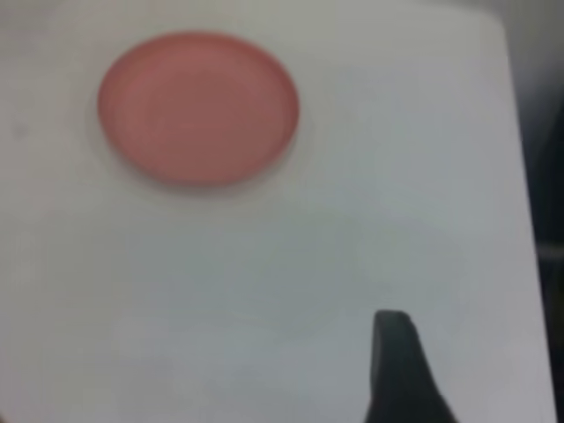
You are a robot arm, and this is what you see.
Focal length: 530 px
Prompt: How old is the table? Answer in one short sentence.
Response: I can't tell the table's age from this photo.

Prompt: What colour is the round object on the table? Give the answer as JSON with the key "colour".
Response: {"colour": "pink"}

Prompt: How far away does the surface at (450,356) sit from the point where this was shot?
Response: Roughly 45.9 centimeters.

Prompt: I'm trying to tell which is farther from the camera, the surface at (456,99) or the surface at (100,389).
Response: The surface at (456,99) is further away.

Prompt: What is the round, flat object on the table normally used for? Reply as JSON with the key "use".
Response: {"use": "holding or serving food"}

